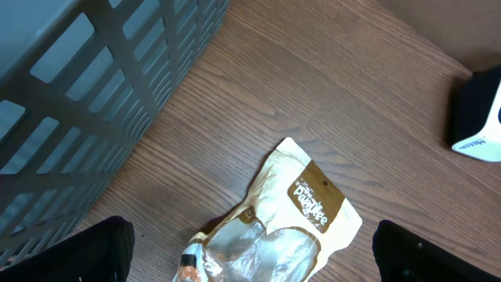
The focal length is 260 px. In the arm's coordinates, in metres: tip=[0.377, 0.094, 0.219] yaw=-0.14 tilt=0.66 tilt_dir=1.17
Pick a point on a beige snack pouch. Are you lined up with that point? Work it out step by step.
Beige snack pouch: at (294, 222)
Spot straight below the gripper: (213, 200)
Error right in the image ≈ 0.093 m
Error up in the image ≈ -0.022 m
Image right, in the arm's axes = (cos(yaw), sin(yaw)) = (cos(-0.14), sin(-0.14)) = (0.990, -0.140)
Image up, in the arm's axes = (-sin(yaw), cos(yaw)) = (0.140, 0.990)
Move = error right × image right + error up × image up = 0.093 × (0.990, -0.140) + (-0.022) × (0.140, 0.990) = (0.089, -0.035) m
New position = tip + move = (0.377, 0.094) + (0.089, -0.035) = (0.466, 0.059) m
Length of the move = √(0.089² + (-0.035)²) = 0.096 m
Lined up (within 0.02 m)? 0.096 ≥ 0.02, so no
